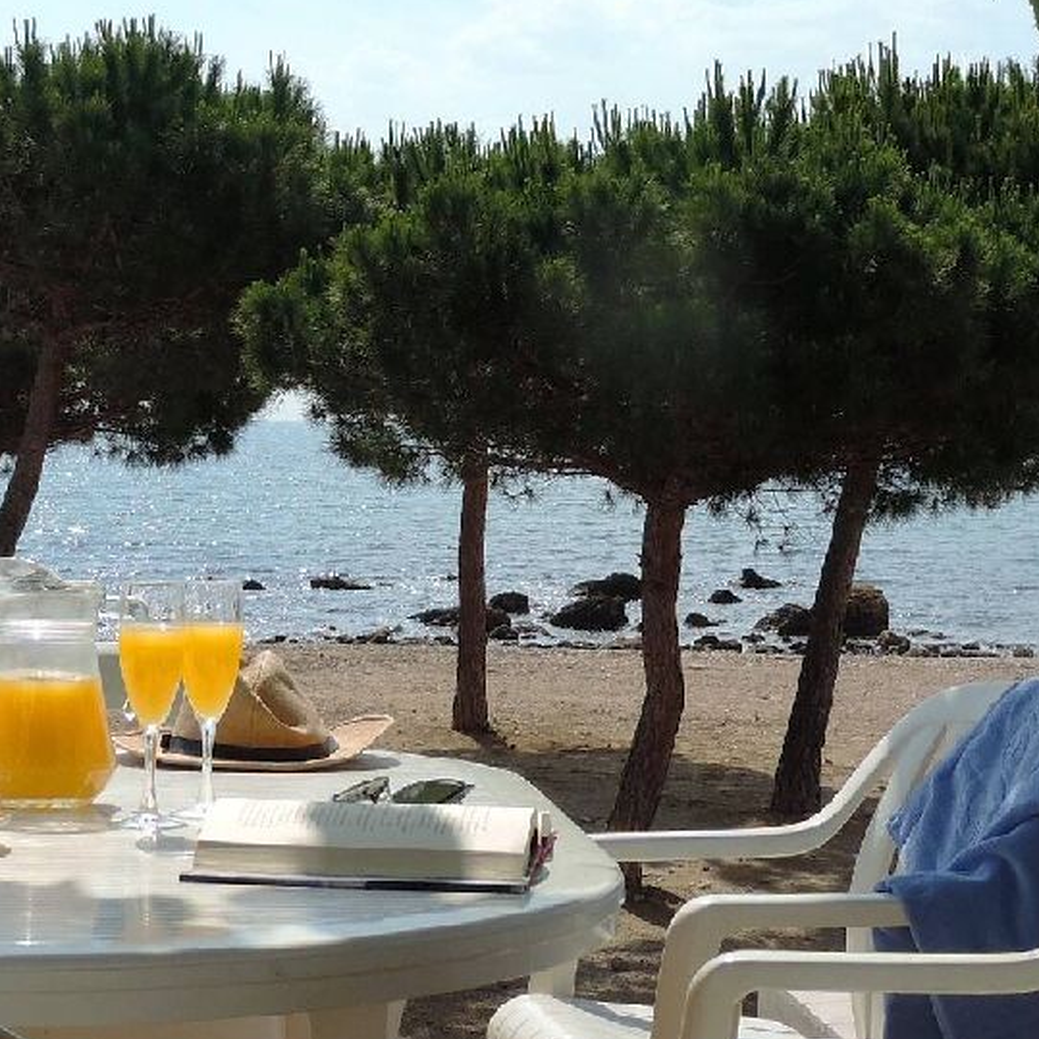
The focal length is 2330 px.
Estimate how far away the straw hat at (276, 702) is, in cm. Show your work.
Endpoints: (175, 714), (392, 724)
Physical span ≈ 27.3 cm
Span in the image = √((392 − 175)² + (724 − 714)²) = 217 px
Depth = focal length × physical span / span in the image = 2330 × 27.3 / 217 = 293.1 cm
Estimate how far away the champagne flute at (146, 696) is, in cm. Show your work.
Endpoints: (151, 583), (149, 840)
Physical span ≈ 27.1 cm
Span in the image = √((151 − 149)² + (840 − 583)²) = 257 px
Depth = focal length × physical span / span in the image = 2330 × 27.1 / 257 = 245.7 cm
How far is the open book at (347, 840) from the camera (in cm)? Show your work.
Endpoints: (194, 838), (550, 849)
Physical span ≈ 32.6 cm
Span in the image = √((550 − 194)² + (849 − 838)²) = 356 px
Depth = focal length × physical span / span in the image = 2330 × 32.6 / 356 = 213.4 cm
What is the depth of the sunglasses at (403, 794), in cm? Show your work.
Endpoints: (336, 792), (466, 796)
Physical span ≈ 14.2 cm
Span in the image = √((466 − 336)² + (796 − 792)²) = 130 px
Depth = focal length × physical span / span in the image = 2330 × 14.2 / 130 = 254.5 cm
